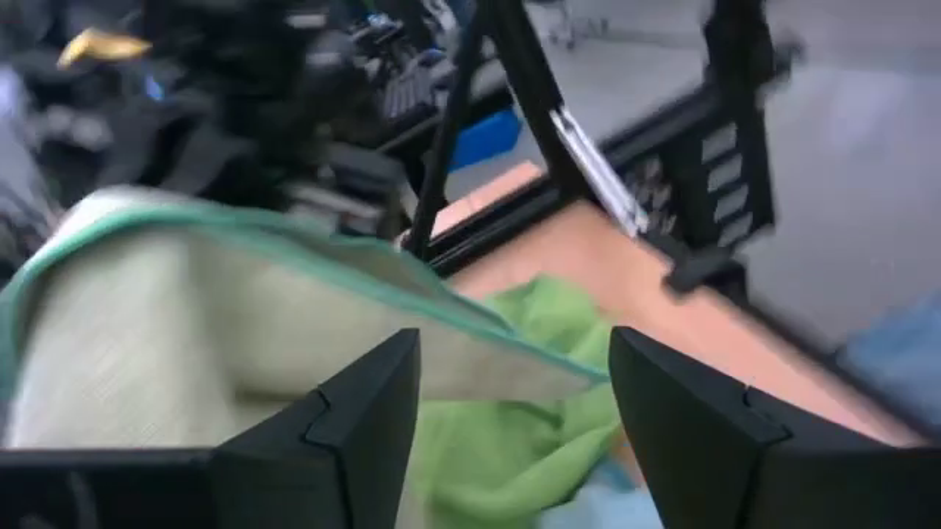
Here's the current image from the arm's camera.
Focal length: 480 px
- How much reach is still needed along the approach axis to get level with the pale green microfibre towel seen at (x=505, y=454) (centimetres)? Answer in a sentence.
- The gripper's remaining advance to be level with the pale green microfibre towel seen at (x=505, y=454) is 14.9 centimetres.
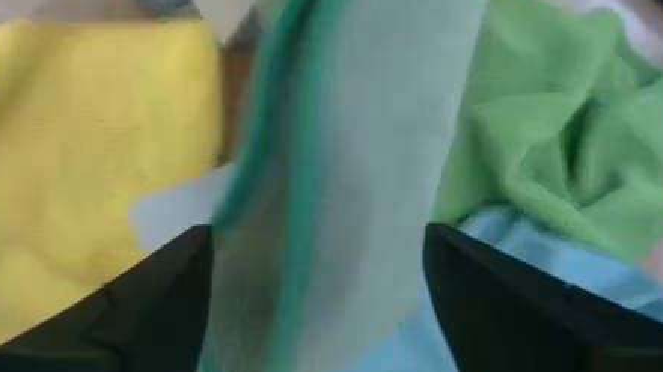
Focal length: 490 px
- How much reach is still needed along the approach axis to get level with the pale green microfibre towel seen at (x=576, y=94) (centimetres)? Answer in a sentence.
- The gripper's remaining advance to be level with the pale green microfibre towel seen at (x=576, y=94) is 15.9 centimetres.
